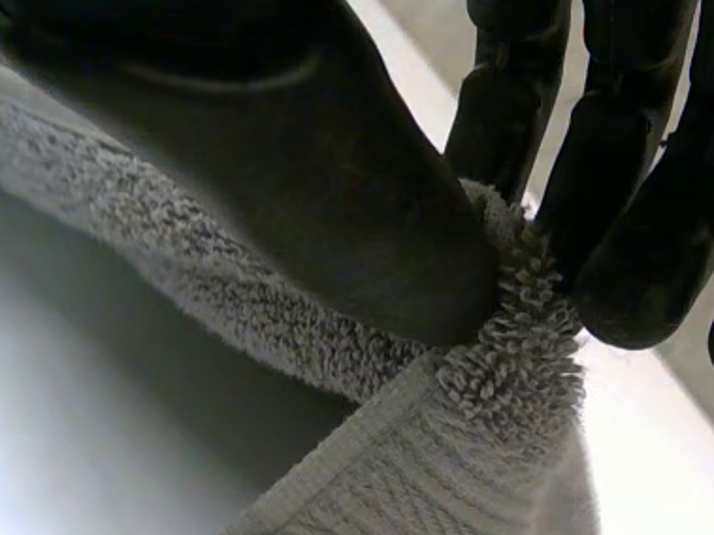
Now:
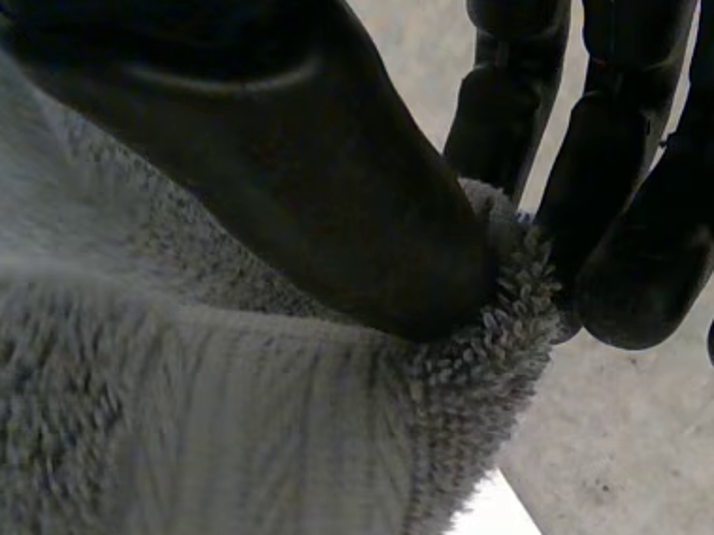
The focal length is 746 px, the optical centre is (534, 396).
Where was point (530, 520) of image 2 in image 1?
out of view
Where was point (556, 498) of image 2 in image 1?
out of view
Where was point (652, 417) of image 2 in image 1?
out of view
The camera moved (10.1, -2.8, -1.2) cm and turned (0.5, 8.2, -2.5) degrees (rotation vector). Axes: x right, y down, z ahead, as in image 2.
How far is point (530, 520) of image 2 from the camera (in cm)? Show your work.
Same point in image 1: out of view, so can't triangulate
Depth by eye ≈ 70.3 cm
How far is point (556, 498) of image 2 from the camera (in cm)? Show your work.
Same point in image 1: out of view, so can't triangulate
Depth by eye ≈ 70.0 cm
